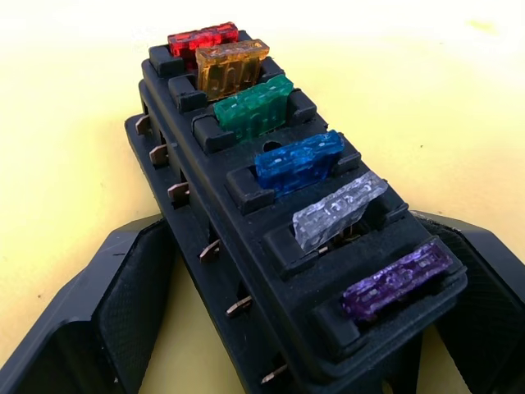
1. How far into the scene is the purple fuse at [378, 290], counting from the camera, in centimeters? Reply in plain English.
The camera sees the purple fuse at [378, 290] at a depth of 6.0 cm.
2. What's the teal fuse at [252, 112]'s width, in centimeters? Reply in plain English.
The physical width of the teal fuse at [252, 112] comes out to 1.3 cm.
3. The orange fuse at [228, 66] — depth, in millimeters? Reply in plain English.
The distance from the camera to the orange fuse at [228, 66] is 96 mm.
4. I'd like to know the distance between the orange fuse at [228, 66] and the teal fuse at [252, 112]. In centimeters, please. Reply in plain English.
The straight-line distance between the orange fuse at [228, 66] and the teal fuse at [252, 112] is 2.1 cm.
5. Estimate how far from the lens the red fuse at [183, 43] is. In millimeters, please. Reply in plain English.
The range from the camera to the red fuse at [183, 43] is 101 mm.
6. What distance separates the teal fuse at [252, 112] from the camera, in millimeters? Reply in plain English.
The teal fuse at [252, 112] appears at a camera distance of 85 mm.
